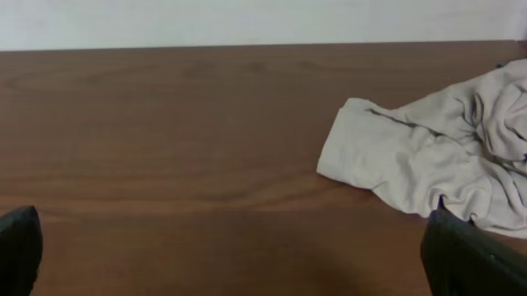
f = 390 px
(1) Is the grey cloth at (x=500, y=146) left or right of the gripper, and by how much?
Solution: right: 23.4cm
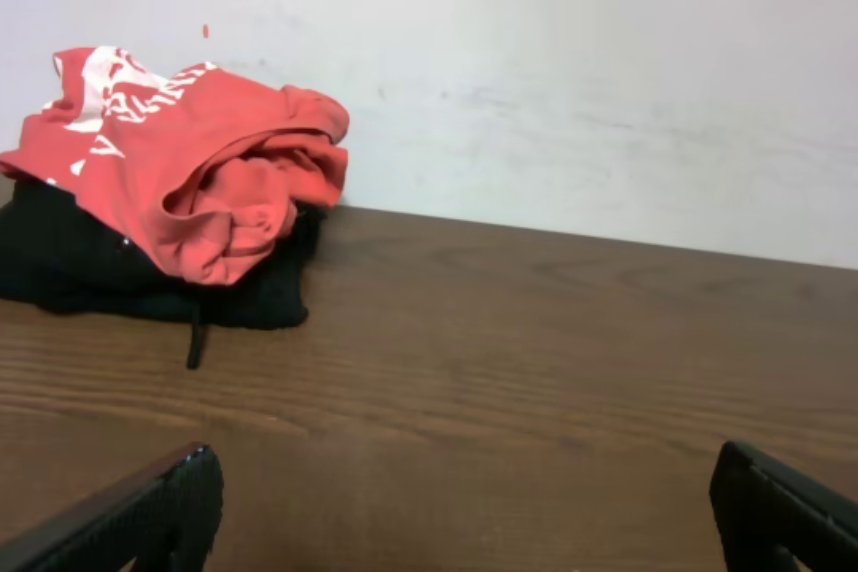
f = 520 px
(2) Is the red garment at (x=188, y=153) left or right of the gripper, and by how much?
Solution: left: 17.2cm
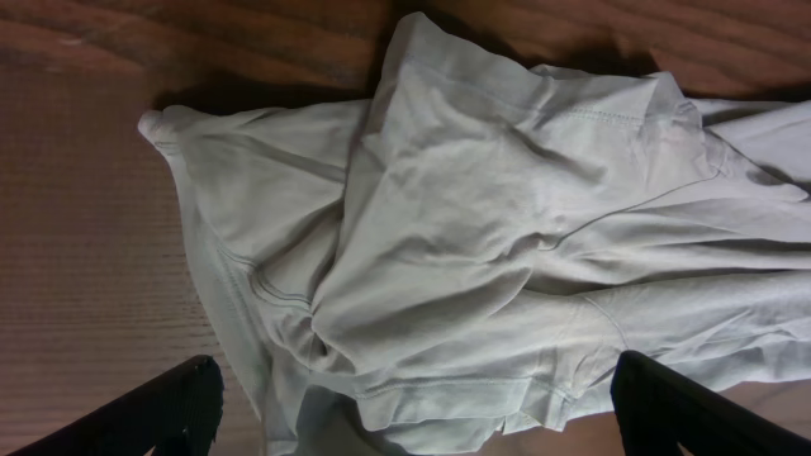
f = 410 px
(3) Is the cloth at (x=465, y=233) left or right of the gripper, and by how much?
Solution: right: 2.7cm
